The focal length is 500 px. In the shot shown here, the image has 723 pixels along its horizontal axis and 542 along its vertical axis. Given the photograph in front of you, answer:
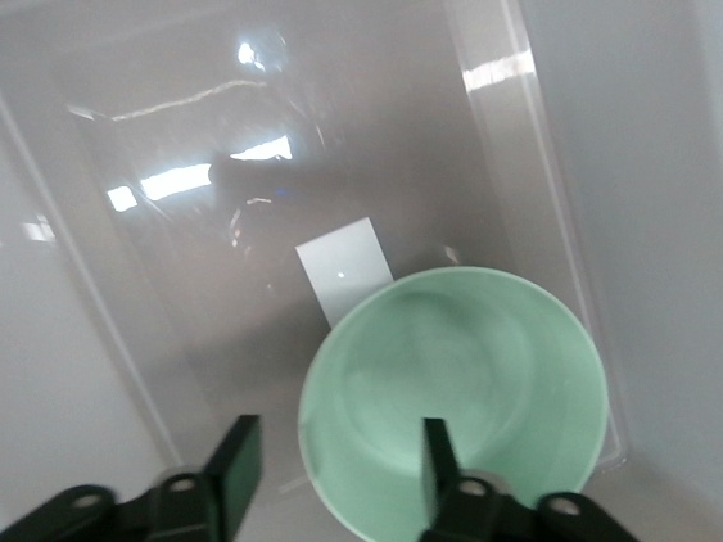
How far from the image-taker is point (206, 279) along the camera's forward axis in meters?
0.22

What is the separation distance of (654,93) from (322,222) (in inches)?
5.28

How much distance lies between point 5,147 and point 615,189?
245 millimetres

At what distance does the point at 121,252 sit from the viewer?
8.28 inches

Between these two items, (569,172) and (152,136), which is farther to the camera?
(569,172)

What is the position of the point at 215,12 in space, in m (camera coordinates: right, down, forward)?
(-0.059, -0.104, 0.200)

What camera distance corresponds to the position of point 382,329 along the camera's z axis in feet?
0.76

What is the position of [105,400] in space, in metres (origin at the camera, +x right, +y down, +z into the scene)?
(-0.110, 0.055, 0.215)

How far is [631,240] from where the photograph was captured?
205 mm

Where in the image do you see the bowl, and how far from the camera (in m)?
(471, 383), 0.241 m

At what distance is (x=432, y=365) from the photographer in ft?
0.78

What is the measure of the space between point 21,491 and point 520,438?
0.23 metres

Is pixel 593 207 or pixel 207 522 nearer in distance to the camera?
pixel 207 522

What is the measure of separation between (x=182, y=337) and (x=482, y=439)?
15.0cm

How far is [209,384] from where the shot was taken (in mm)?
225

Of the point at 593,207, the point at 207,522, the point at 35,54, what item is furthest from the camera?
the point at 593,207

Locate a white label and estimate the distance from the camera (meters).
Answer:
[344,269], 0.225 meters

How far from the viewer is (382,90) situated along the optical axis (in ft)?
0.70

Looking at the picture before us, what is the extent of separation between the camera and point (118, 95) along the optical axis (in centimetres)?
20.1
